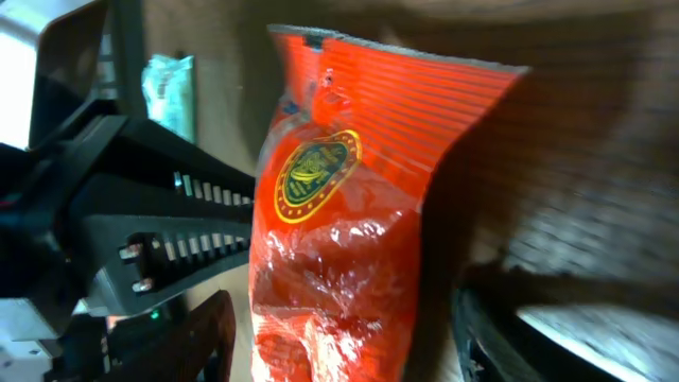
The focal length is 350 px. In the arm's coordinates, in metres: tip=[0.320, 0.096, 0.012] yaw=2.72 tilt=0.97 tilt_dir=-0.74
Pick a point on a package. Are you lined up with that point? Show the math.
Package: pixel (383, 102)
Where the gripper would land if lowered vertically: (335, 316)
Offset right in the image ~ 0.006 m
Offset up in the image ~ 0.057 m
Image right, in the arm's axes = (cos(yaw), sin(yaw)) = (cos(2.72), sin(2.72)) = (-0.912, 0.409)
Image up, in the arm's axes = (-sin(yaw), cos(yaw)) = (-0.409, -0.912)
Move = offset right * image right + offset up * image up = 0.006 * (-0.912, 0.409) + 0.057 * (-0.409, -0.912) = (-0.029, -0.050) m
New position = tip + move = (0.320, 0.096) + (-0.029, -0.050) = (0.291, 0.046) m
Distance to move = sqrt((-0.029)**2 + (-0.050)**2) = 0.058 m
Lined up (within 0.02 m)? 0.058 >= 0.02, so no
